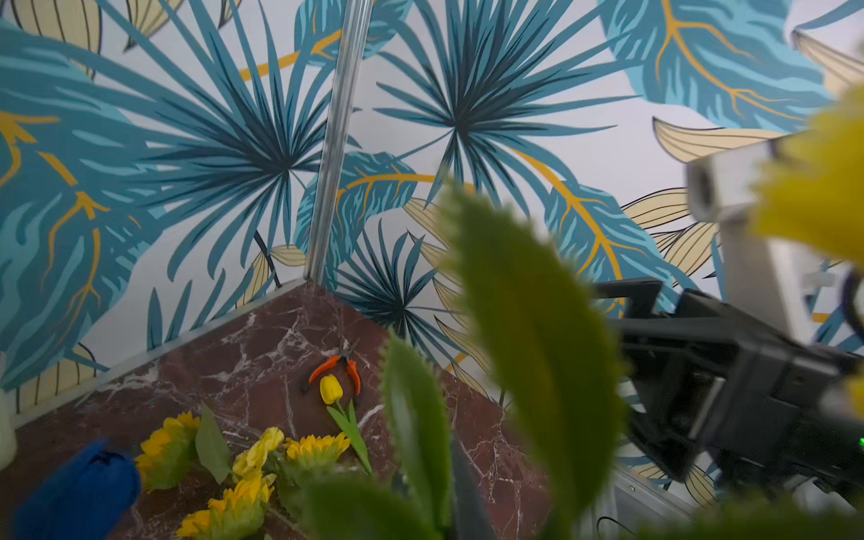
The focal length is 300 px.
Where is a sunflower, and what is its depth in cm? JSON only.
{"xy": [163, 464], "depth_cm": 33.9}
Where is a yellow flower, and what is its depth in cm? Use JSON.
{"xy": [250, 460], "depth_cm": 37.4}
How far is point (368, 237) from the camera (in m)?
0.739
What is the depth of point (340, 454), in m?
0.476
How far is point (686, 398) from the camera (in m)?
0.133
